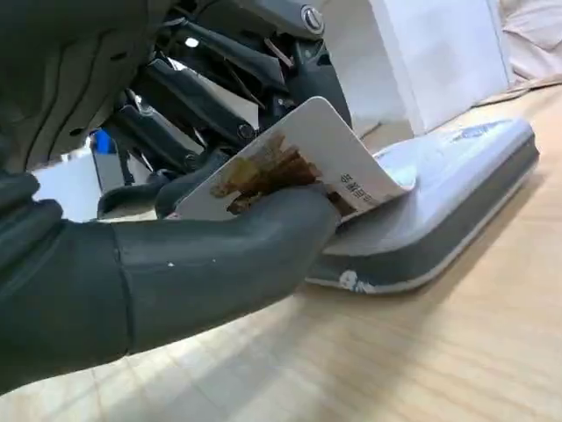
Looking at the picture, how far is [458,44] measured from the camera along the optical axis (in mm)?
413

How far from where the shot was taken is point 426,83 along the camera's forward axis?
389mm

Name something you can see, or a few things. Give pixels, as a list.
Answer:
- card [297,166]

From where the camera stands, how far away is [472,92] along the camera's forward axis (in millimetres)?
423

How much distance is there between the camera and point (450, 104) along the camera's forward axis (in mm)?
405
